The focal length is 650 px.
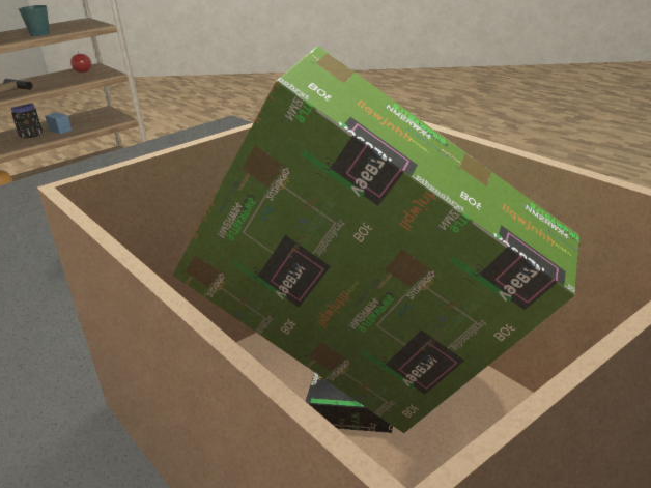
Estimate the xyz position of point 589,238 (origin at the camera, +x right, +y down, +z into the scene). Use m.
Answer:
(0.193, -0.004, 0.466)

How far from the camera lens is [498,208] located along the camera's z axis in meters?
0.367

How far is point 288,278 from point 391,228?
0.277 ft

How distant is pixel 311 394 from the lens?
1.815ft

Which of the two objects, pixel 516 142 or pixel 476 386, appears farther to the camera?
pixel 516 142

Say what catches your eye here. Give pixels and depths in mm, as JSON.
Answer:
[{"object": "box", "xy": [374, 246], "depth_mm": 378}]

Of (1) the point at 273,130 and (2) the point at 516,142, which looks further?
(2) the point at 516,142

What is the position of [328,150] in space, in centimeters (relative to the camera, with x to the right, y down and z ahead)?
(0.1, -5.1, 35.3)

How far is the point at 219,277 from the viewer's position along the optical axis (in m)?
0.438

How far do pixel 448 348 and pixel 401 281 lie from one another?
0.182 feet

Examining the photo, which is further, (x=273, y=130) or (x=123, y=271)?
(x=123, y=271)

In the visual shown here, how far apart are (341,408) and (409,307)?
180 mm

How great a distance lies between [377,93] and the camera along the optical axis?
385 millimetres

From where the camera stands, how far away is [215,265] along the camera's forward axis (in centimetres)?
43.4

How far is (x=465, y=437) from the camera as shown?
0.532 metres

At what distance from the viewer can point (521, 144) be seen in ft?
8.844

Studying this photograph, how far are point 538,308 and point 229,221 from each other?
19.3 centimetres

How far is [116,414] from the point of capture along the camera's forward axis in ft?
1.926
